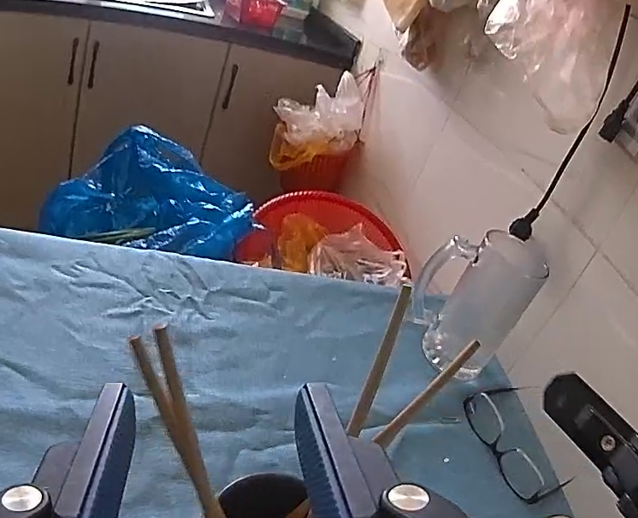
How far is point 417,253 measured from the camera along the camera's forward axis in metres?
1.028

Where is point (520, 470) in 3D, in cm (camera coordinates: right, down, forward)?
(21.3, 20.9, 47.7)

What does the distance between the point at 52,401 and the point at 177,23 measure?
1.117m

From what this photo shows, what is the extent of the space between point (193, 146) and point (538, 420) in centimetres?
112.7

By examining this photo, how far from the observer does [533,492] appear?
1.505ft

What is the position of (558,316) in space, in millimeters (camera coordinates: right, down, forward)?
(343, 79, 687)

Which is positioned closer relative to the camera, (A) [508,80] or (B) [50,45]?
(A) [508,80]

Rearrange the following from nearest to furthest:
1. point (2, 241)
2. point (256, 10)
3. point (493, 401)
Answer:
point (2, 241), point (493, 401), point (256, 10)

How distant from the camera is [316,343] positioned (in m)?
0.522

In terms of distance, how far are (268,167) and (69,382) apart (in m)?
1.203

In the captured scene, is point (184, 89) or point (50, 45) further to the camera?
point (184, 89)

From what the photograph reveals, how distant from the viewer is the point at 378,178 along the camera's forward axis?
3.944 ft

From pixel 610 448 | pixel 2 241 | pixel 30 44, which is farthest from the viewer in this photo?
pixel 30 44

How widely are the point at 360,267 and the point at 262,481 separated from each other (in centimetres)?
71.2

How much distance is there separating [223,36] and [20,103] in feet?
1.872

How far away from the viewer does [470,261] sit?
52.7 cm

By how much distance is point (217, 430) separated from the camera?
0.395m

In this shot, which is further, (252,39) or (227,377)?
(252,39)

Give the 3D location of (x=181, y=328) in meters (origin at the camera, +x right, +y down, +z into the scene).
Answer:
(-0.125, 0.064, 0.468)

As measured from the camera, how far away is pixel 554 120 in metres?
0.645

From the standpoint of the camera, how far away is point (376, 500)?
0.081m

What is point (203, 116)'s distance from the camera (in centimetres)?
136.7

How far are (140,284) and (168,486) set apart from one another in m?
0.218
